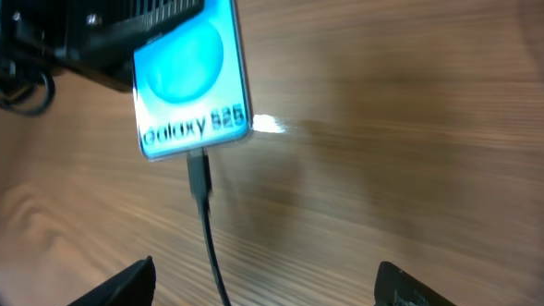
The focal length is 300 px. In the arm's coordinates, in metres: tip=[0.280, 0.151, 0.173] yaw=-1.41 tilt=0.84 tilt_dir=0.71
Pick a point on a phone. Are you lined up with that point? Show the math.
Phone: at (192, 105)
Where the gripper would land, going straight down: (377, 256)
Gap right in the image: about -0.058 m
Gap up in the image: about 0.081 m
Image right, in the arm's axes = (cos(yaw), sin(yaw)) = (cos(-1.41), sin(-1.41)) = (0.160, -0.987)
Image up, in the arm's axes = (-sin(yaw), cos(yaw)) = (0.987, 0.160)
Move = gap right * image right + gap up * image up = -0.058 * (0.160, -0.987) + 0.081 * (0.987, 0.160) = (0.071, 0.070) m
New position = tip + move = (0.280, 0.151) + (0.071, 0.070) = (0.351, 0.221) m
Length of the move = sqrt(0.071^2 + 0.070^2) = 0.100 m
Lined up (within 0.02 m)? 0.100 >= 0.02, so no
